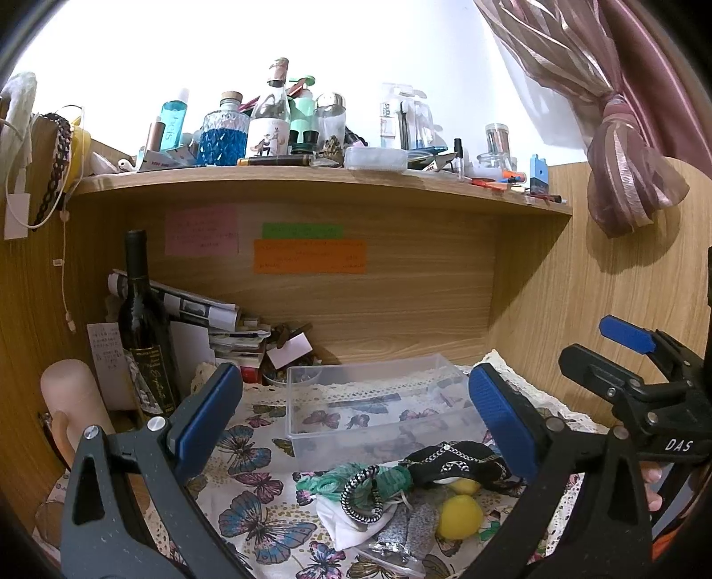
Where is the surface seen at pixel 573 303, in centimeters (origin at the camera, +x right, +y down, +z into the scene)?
(38.8, 2.7, 37.2)

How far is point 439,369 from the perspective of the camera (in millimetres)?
443

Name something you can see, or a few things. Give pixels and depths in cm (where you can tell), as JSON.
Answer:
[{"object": "pale cylinder", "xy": [72, 400]}, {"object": "dark wine bottle", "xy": [142, 330], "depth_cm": 23.8}, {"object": "clear plastic bin", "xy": [378, 404]}, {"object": "black chain-trimmed cloth", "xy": [458, 460]}, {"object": "curtain", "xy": [631, 177]}, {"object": "butterfly cloth", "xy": [249, 503], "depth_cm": 19.9}]

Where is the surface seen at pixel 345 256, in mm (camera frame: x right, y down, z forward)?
(-19, -58, 506)

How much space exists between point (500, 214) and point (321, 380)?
517 mm

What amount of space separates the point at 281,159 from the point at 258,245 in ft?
0.80

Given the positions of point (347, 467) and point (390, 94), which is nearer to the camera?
point (347, 467)

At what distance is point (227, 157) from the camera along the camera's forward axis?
0.859 feet

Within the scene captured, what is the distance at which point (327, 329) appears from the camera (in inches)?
20.64

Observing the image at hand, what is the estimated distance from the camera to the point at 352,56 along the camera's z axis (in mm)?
436

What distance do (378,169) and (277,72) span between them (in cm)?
19.7

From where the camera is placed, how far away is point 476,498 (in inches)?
8.45

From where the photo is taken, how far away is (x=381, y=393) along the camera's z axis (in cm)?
45.2

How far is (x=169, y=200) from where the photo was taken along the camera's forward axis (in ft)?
1.15

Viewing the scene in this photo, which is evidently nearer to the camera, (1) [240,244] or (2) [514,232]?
(1) [240,244]

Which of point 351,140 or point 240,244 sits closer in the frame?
point 351,140

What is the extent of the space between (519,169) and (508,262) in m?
0.21

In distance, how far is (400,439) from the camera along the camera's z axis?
279 mm
